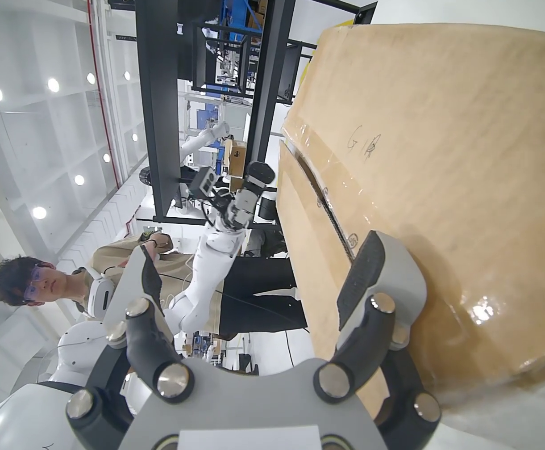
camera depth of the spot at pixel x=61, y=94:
2.77 m
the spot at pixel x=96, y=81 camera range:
3.39 m
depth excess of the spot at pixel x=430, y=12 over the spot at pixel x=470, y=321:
0.20 m
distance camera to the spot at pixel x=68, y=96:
2.90 m
